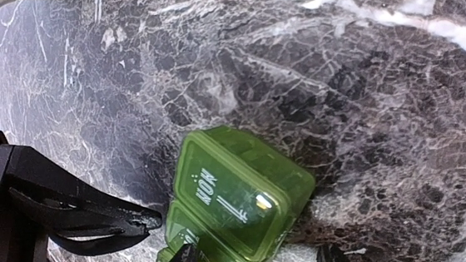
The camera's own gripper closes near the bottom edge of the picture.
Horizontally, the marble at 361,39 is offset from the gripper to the right.
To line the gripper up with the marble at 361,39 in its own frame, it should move 1.2 in to the right and 2.9 in up.
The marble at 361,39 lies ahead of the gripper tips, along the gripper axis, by 0.8 in.
